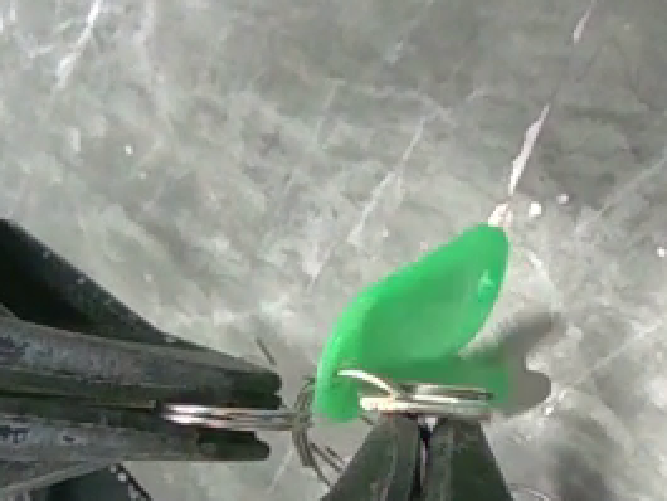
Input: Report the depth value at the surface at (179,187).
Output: Roughly 37 cm.
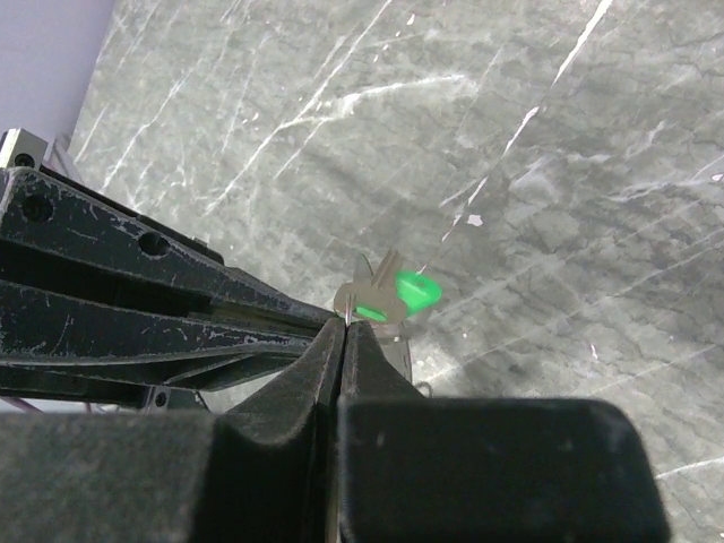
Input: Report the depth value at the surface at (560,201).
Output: Roughly 23 cm.
